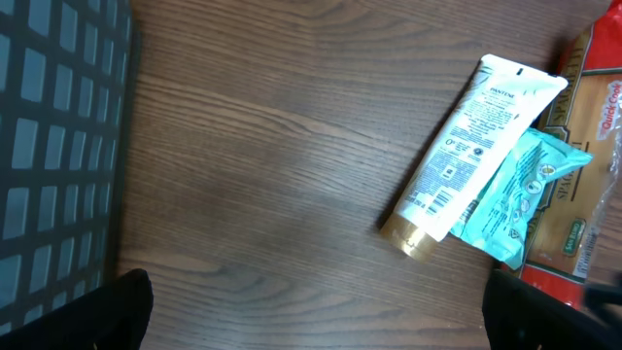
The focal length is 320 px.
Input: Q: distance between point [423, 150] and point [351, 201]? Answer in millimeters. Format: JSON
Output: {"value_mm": 89}
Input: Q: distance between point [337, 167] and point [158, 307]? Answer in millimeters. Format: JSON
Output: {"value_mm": 222}
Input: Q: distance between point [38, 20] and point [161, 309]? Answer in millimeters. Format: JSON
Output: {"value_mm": 255}
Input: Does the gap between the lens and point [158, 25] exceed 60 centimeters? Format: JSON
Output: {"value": false}
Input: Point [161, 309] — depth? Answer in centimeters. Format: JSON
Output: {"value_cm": 30.6}
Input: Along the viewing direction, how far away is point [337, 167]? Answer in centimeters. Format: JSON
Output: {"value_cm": 31.4}
